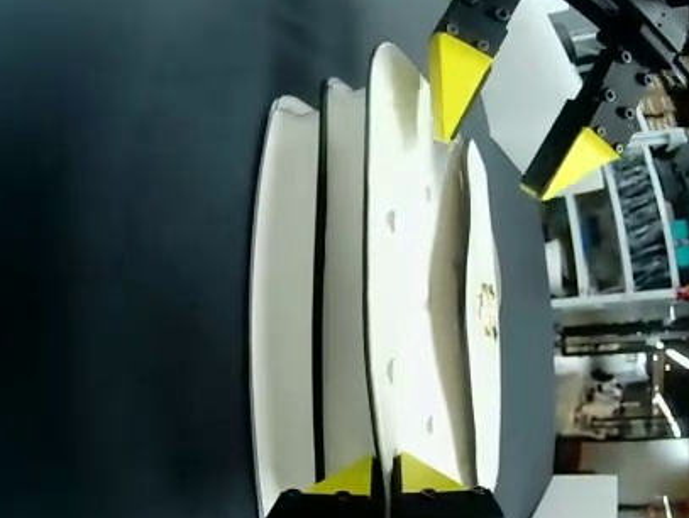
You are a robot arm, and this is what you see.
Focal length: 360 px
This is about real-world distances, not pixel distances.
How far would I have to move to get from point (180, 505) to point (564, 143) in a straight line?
roughly 20 centimetres
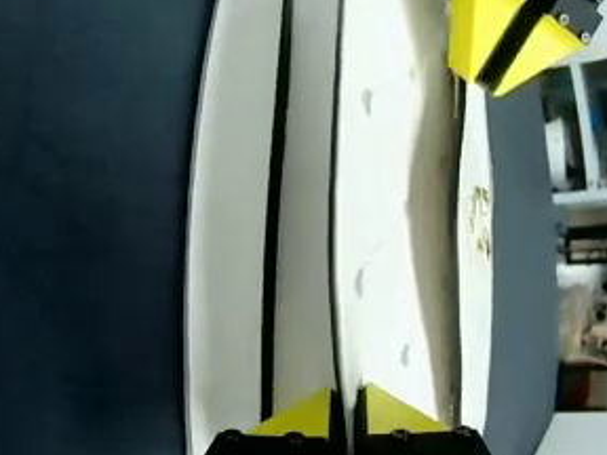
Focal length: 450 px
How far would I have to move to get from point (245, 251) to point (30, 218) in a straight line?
roughly 6 centimetres
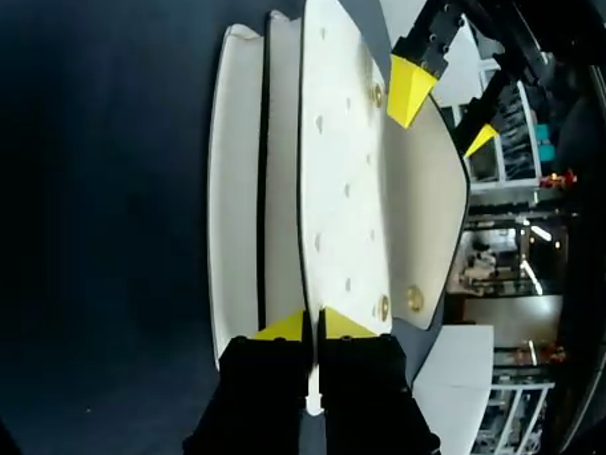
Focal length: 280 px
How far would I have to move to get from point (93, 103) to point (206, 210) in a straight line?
roughly 7 centimetres
